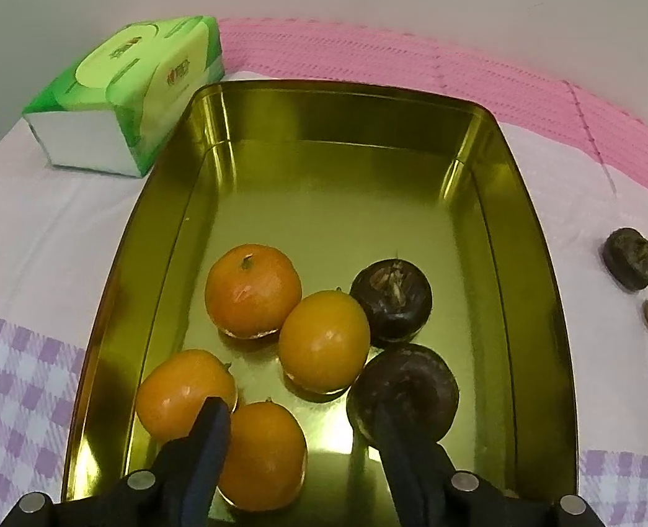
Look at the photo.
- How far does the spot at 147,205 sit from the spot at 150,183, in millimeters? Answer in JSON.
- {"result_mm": 10}
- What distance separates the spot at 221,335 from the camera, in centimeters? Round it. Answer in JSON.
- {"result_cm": 17}
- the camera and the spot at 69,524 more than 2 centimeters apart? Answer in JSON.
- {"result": true}
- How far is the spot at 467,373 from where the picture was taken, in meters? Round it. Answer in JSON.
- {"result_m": 0.17}
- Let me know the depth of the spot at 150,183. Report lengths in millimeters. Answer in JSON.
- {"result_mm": 157}
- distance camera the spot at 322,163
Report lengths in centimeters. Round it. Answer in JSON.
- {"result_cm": 23}
